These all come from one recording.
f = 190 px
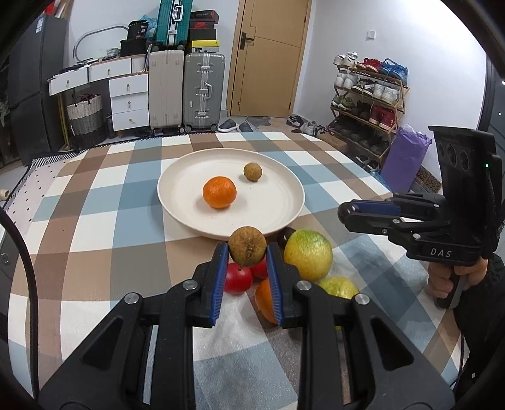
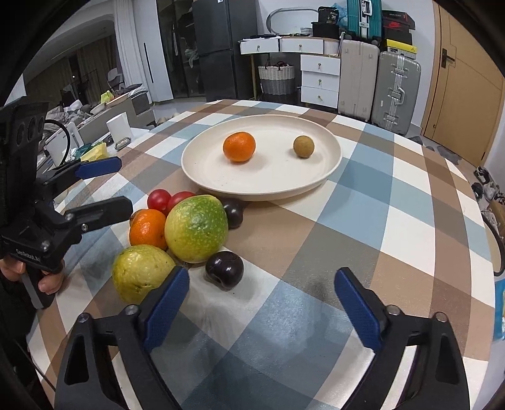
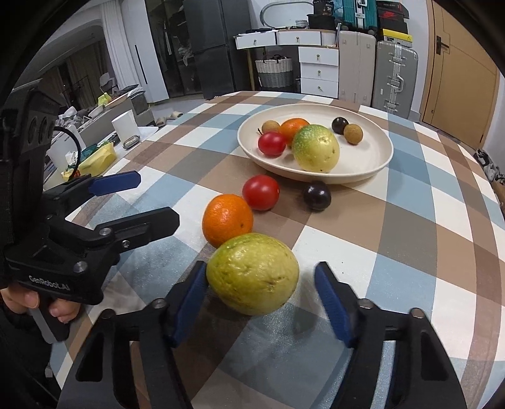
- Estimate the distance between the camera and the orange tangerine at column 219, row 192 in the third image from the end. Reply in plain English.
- That's 25.2 centimetres.
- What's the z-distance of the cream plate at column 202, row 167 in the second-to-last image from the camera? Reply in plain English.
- 23.6 centimetres.
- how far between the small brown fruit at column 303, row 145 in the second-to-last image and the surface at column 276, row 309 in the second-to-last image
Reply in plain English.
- Around 18.4 centimetres.
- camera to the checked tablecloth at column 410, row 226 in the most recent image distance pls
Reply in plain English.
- 14.3 centimetres from the camera.
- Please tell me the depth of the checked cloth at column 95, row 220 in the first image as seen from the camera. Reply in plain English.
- It's roughly 21.7 centimetres from the lens.
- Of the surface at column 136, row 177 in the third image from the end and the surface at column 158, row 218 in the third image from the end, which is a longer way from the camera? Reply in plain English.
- The more distant is the surface at column 136, row 177 in the third image from the end.
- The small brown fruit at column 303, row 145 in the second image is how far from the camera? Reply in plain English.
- I'd estimate 22.1 centimetres.
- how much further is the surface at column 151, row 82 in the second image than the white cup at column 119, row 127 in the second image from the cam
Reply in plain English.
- About 169.6 centimetres.
